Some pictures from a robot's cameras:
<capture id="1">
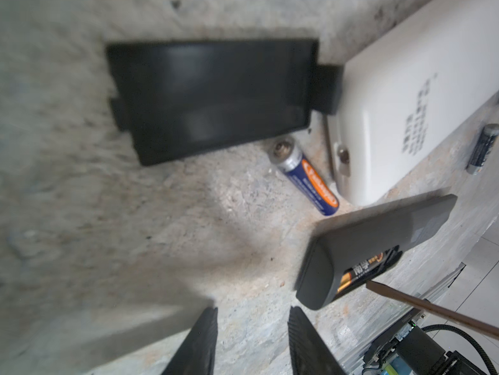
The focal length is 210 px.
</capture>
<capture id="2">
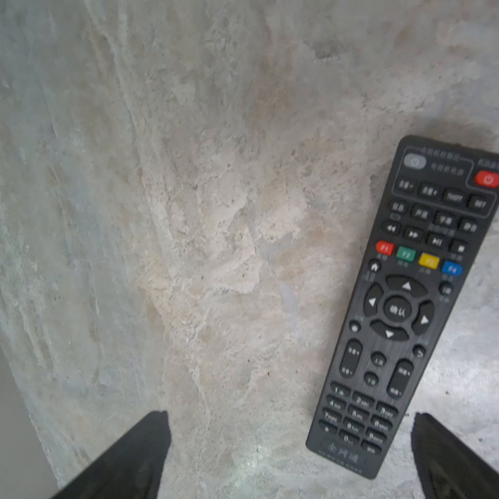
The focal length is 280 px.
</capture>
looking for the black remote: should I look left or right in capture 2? right
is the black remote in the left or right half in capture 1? right
